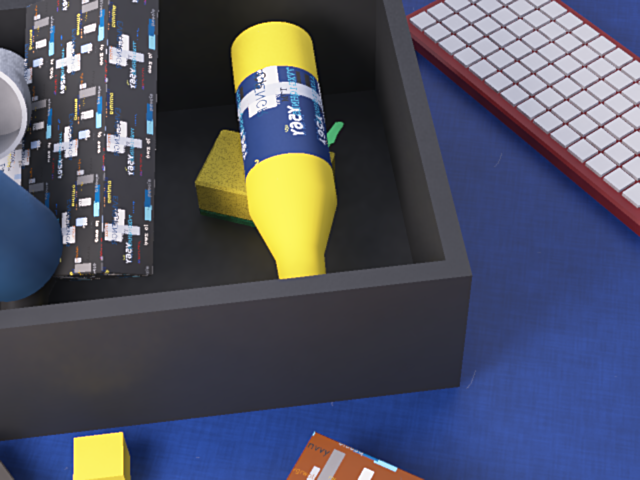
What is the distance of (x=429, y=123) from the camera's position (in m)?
0.773

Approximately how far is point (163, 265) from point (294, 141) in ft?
0.461

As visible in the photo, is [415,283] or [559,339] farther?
[559,339]

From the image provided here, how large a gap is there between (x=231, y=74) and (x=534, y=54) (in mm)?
247

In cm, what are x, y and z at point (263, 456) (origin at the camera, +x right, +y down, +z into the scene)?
(-3.6, 13.8, 75.6)

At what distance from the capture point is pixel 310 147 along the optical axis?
796 mm

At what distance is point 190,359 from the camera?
72.3 cm

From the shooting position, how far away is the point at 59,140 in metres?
0.763

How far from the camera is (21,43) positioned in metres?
0.884

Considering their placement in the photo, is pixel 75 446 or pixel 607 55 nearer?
pixel 75 446

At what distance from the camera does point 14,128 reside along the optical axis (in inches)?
33.58

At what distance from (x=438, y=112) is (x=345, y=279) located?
29.6 cm

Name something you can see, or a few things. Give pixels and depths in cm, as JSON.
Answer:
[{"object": "box", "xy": [94, 131], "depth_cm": 73.7}]

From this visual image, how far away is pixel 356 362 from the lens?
74.7 centimetres

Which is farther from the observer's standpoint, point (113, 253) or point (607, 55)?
point (607, 55)

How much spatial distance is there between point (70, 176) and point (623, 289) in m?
0.386

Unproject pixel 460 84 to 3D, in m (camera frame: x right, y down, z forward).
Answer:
(0.114, -0.126, 0.962)

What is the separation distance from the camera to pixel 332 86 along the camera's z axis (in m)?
0.955
